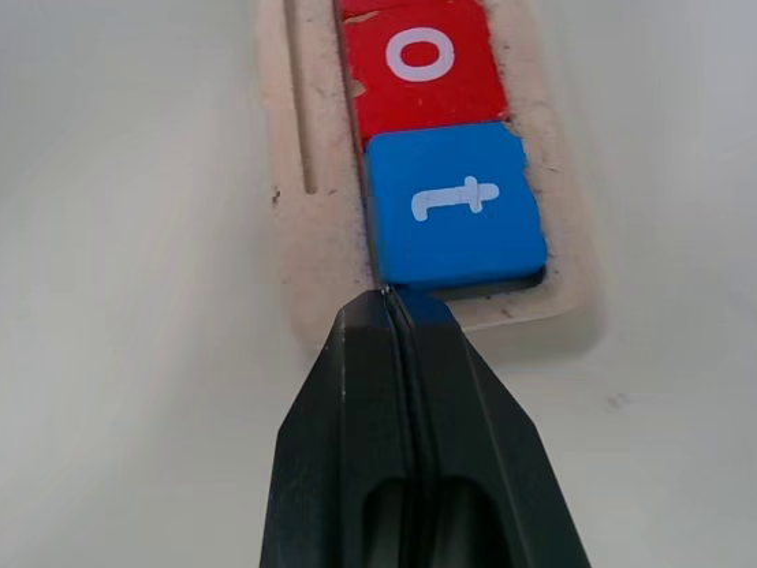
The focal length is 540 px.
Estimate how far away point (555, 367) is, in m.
0.108
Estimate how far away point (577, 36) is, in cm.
13.0
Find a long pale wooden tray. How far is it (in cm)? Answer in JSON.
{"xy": [327, 269], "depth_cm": 10.6}
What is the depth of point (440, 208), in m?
0.101
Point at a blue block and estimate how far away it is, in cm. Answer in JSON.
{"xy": [457, 220], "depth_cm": 10.0}
